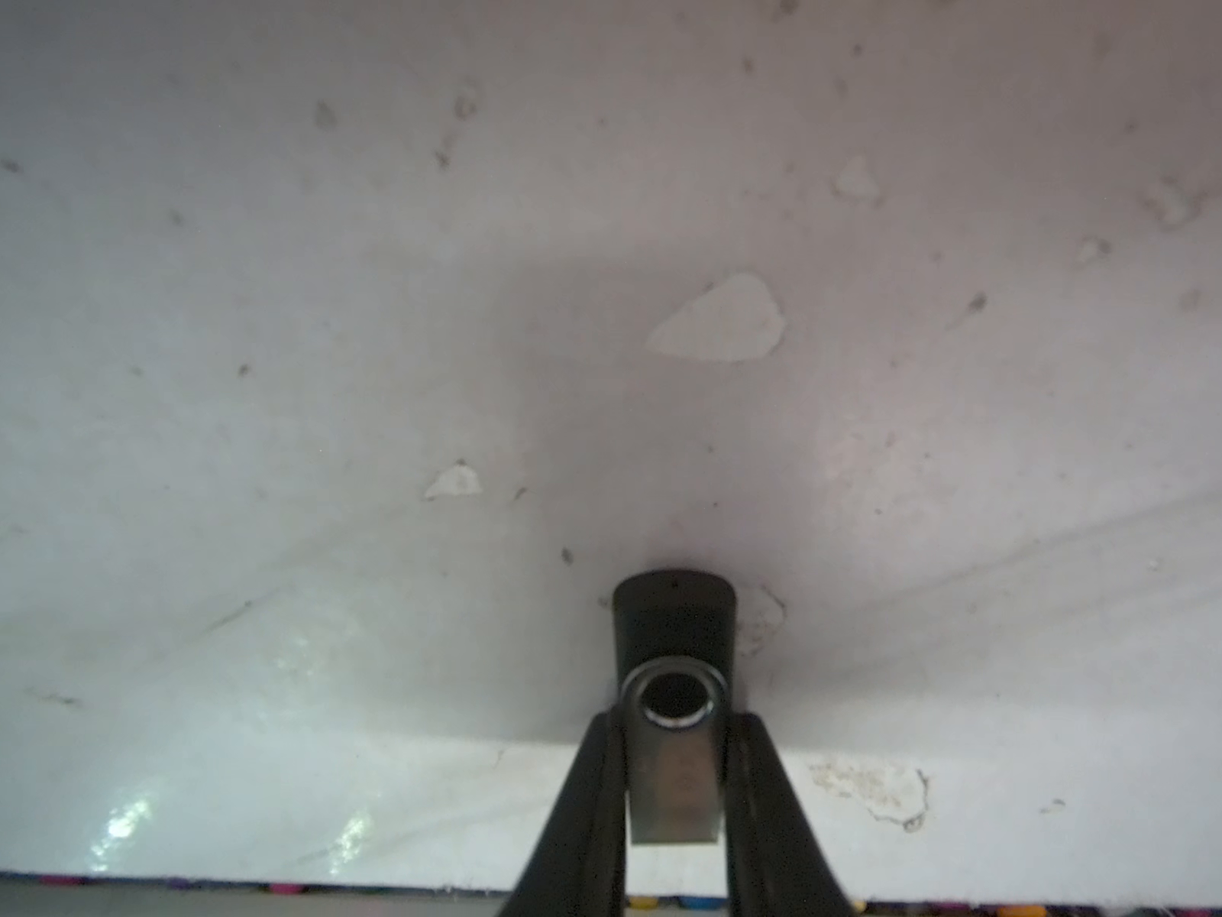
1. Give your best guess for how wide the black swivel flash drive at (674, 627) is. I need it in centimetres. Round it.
About 2 cm.
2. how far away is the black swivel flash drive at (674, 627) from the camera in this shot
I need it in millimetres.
About 82 mm.
